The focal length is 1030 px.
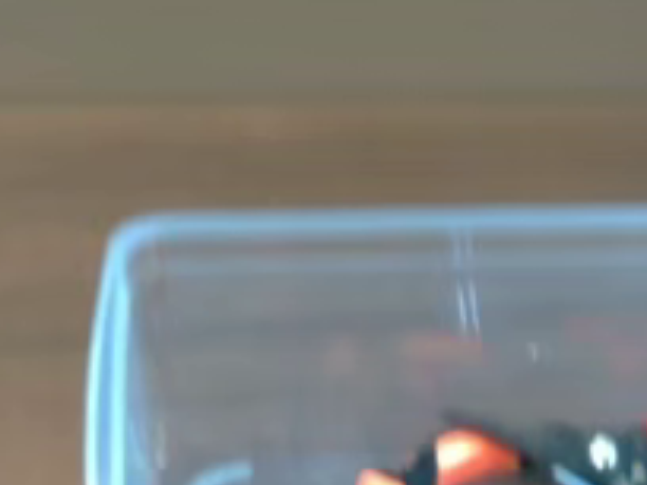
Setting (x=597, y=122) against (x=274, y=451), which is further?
(x=597, y=122)

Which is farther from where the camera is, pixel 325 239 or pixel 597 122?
pixel 597 122

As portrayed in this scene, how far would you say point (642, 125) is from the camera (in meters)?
0.657

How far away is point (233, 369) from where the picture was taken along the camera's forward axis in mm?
364

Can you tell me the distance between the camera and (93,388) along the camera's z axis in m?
0.268

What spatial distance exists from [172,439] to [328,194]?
0.672 feet

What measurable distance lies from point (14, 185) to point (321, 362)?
249 millimetres

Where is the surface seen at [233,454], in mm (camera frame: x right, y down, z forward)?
(-34, 80, 383)

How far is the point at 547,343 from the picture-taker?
0.376m

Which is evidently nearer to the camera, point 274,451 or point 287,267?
point 287,267

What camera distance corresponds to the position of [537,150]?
61.7cm

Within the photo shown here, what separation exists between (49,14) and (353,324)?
0.342 meters

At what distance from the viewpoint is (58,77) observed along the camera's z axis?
0.627 metres

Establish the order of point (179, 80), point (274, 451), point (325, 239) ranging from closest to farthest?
point (325, 239) → point (274, 451) → point (179, 80)

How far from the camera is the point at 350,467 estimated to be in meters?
0.384

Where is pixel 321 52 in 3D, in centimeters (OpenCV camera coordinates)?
(-0.1, -11.8, 64.9)

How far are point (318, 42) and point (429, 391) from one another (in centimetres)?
32.2

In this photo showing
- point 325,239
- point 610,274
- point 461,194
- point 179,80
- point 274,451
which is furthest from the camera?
point 179,80

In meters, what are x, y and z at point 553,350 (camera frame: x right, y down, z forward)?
(0.084, 0.040, 0.378)

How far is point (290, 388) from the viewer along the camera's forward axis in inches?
14.67

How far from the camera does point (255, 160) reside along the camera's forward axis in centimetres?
58.4

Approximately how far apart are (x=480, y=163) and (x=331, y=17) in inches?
5.17

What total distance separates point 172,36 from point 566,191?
9.84 inches
